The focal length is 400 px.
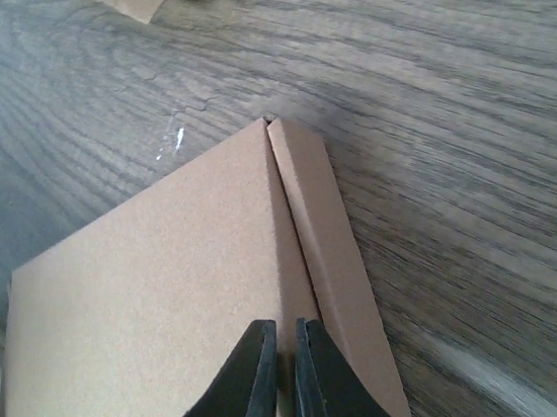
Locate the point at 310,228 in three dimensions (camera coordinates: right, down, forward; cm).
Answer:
(0.9, 0.5, 11.1)

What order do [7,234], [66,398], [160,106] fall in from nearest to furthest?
[66,398] → [160,106] → [7,234]

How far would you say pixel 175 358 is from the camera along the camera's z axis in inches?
4.81

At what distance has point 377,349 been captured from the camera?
12.0 centimetres

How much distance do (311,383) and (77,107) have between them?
0.825 feet

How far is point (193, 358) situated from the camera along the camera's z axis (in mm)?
117

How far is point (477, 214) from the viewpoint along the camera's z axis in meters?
0.120

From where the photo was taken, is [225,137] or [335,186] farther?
[225,137]

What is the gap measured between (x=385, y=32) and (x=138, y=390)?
15.0 cm

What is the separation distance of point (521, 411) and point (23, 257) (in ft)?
1.011

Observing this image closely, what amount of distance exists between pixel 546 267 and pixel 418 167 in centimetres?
4.6

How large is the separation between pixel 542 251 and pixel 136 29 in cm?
22.4

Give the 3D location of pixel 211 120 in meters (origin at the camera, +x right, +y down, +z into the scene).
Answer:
(-0.032, -0.041, 0.186)

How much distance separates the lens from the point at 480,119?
12.1 centimetres

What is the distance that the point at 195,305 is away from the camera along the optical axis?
0.398 ft

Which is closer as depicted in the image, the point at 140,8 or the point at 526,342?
the point at 526,342

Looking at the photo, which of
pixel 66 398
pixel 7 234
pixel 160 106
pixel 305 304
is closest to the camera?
pixel 305 304

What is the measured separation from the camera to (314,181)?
125mm

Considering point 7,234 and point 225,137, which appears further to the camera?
point 7,234

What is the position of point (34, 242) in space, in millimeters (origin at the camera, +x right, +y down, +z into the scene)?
(-172, 24, 278)

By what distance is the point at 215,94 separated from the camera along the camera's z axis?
18.5 cm

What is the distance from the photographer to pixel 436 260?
126 mm

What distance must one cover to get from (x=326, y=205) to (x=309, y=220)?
16mm
